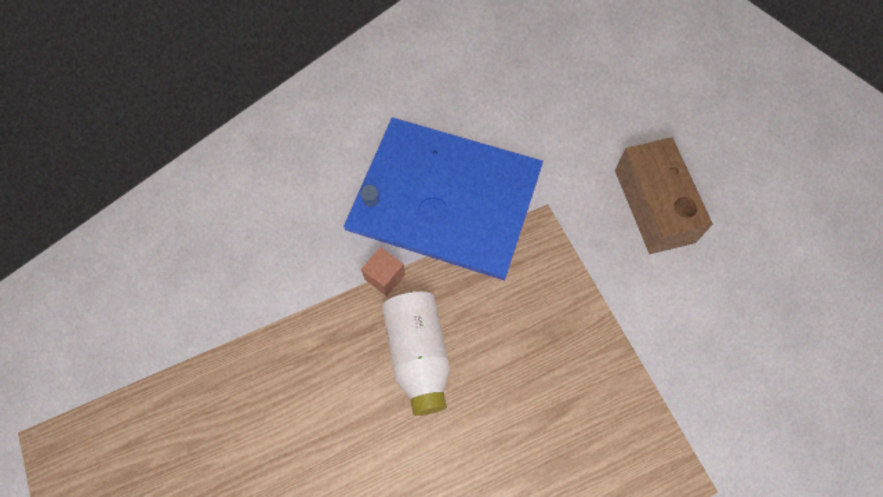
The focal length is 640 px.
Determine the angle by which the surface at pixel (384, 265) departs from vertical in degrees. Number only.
90
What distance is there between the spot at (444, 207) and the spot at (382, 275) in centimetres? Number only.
10.2
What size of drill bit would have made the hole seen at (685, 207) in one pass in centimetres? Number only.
2.2
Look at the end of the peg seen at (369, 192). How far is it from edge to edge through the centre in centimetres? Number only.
1.7
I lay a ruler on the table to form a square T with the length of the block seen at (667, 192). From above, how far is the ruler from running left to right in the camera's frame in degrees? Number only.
13
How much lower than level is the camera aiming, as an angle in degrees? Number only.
67
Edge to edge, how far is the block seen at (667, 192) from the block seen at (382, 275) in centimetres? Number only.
23.9
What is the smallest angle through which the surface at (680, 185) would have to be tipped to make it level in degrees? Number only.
0
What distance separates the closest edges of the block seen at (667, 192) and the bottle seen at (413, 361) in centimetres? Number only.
21.9
